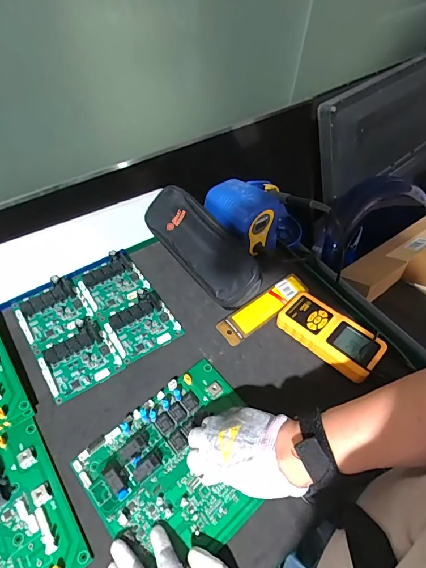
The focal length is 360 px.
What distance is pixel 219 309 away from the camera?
546 mm

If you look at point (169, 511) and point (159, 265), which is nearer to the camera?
point (169, 511)

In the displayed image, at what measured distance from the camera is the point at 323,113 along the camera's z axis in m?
0.916

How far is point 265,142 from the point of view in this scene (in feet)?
3.461

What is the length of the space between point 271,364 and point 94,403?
9.32 inches

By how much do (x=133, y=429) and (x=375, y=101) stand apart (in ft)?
3.176

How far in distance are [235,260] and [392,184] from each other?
1.577 ft

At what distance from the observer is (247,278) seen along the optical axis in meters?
0.511

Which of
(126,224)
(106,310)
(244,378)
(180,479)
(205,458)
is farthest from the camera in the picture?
(126,224)

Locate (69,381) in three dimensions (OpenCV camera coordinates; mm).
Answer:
(-187, 128, 472)

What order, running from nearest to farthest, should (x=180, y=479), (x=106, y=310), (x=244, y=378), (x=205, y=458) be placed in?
(x=205, y=458) → (x=180, y=479) → (x=244, y=378) → (x=106, y=310)

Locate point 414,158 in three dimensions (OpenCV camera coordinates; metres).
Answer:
(0.624, -0.388, 1.118)

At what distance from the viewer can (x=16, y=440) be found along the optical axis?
0.424m

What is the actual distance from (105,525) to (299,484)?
0.211 metres

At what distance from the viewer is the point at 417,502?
298mm

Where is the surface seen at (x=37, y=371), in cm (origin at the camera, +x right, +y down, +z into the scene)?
(-23.1, 11.5, 47.7)

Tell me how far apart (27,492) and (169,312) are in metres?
0.273

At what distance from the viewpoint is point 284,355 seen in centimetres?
50.5

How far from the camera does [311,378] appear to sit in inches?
19.41

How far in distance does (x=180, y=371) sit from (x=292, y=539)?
0.226 metres

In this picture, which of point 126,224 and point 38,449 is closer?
point 38,449

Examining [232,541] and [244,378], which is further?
[244,378]

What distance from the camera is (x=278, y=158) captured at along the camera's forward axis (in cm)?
109.5
